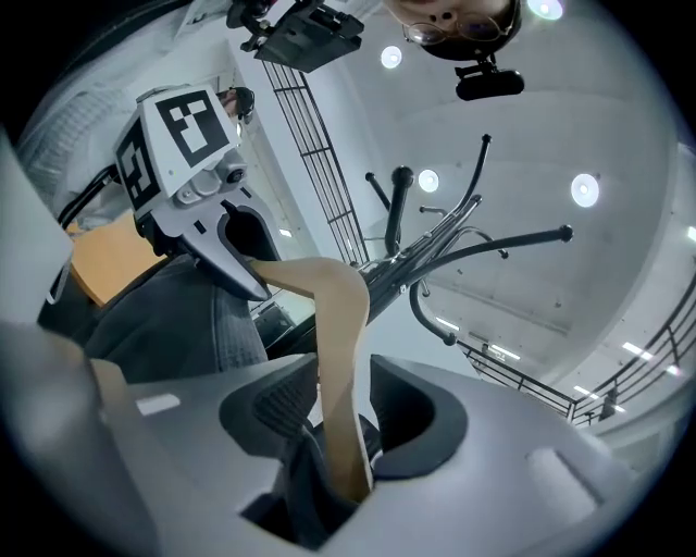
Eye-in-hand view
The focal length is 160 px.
**The point at x=444, y=309 and the point at x=465, y=293: distance in m?**
approximately 1.21 metres

**dist the point at x=436, y=274 to the point at x=373, y=156 in m?**
approximately 4.33 metres

**Need depth of the point at x=373, y=156 from the camera. Measure in m.**
approximately 4.10 metres

**How far into the scene is the point at x=436, y=274, counting from the camera in m?**
approximately 5.33 metres

**Which has the larger distance to the camera, the point at x=351, y=247 or the point at x=444, y=309?**
the point at x=444, y=309

